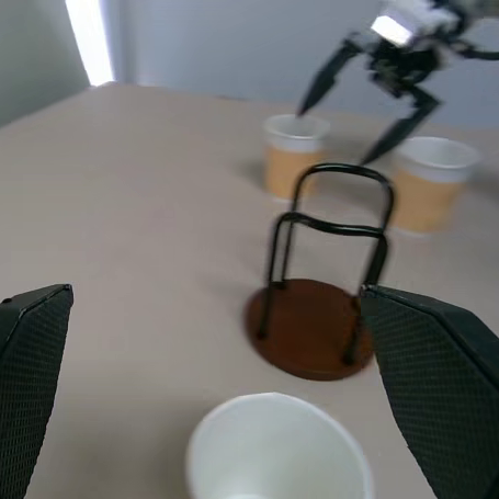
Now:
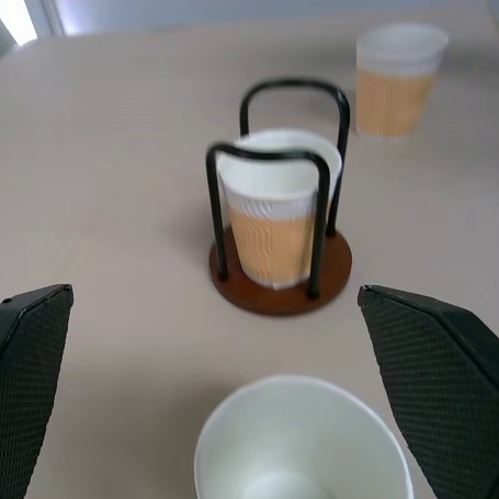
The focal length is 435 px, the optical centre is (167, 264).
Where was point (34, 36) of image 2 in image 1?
[111, 79]
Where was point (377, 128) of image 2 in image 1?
[404, 222]
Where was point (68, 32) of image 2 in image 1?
[141, 83]
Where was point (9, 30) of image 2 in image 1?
[86, 70]
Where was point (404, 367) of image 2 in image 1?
on the gripper
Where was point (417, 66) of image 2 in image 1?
[448, 175]
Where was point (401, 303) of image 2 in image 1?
on the gripper
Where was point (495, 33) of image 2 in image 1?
out of view
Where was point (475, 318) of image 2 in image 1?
on the gripper
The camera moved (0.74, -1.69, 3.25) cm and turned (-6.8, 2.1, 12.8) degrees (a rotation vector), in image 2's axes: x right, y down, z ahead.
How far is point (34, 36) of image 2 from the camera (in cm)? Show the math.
Match in image 1: (111, 79)
Lens distortion: small
With the camera's turn undone = (111, 79) rotated by (6.8, -2.1, -12.8) degrees = (43, 34)
Parallax in x = 43 - 34 = 9 px, too small to triangulate
Depth ≈ 90.4 cm
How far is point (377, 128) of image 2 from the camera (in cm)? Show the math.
Match in image 1: (404, 222)
Lens distortion: small
With the camera's turn undone = (404, 222) rotated by (6.8, -2.1, -12.8) degrees = (369, 120)
Parallax in x = 369 - 377 = -8 px, too small to triangulate
Depth ≈ 38.3 cm
